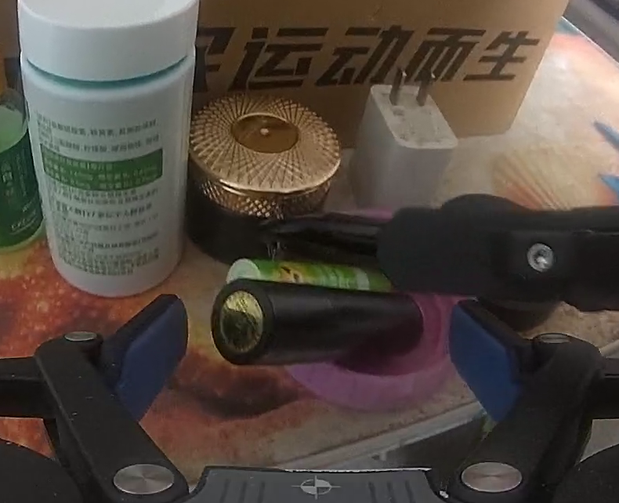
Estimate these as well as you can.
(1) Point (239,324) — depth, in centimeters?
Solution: 13.8 cm
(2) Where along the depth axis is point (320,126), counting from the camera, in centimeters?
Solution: 21.0 cm
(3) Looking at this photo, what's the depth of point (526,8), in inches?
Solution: 9.3 in
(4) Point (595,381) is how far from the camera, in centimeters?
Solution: 8.6 cm
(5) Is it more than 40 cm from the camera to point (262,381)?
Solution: no
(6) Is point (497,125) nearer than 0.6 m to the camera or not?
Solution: yes
